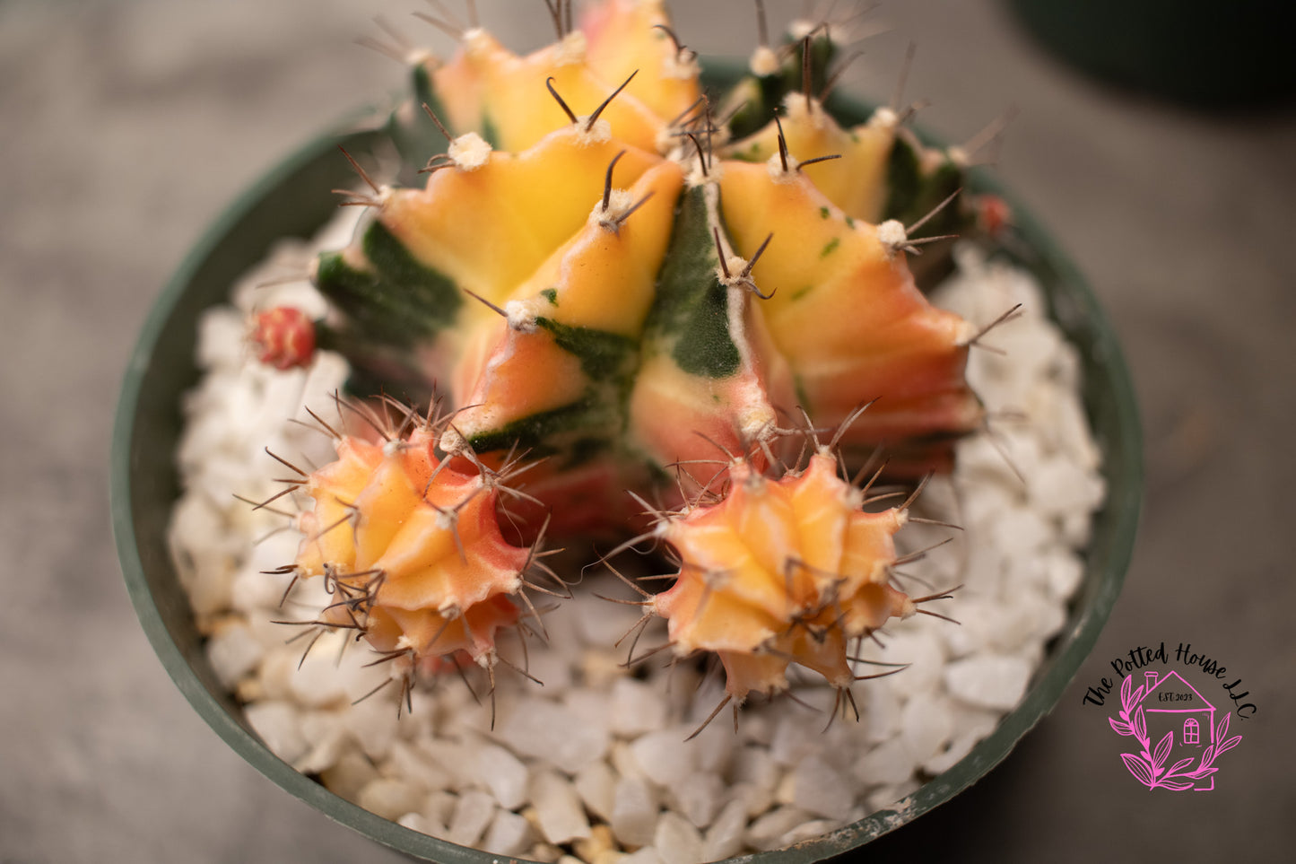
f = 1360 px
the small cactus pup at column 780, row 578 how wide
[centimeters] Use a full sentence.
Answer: The small cactus pup at column 780, row 578 has a width of 2.4 centimeters.
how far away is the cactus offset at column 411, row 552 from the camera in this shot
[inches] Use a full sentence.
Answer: From where the picture was taken, the cactus offset at column 411, row 552 is about 4.5 inches away.
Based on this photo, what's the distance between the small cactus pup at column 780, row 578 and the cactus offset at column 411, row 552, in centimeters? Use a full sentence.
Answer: Between the small cactus pup at column 780, row 578 and the cactus offset at column 411, row 552, the distance is 3.1 centimeters.
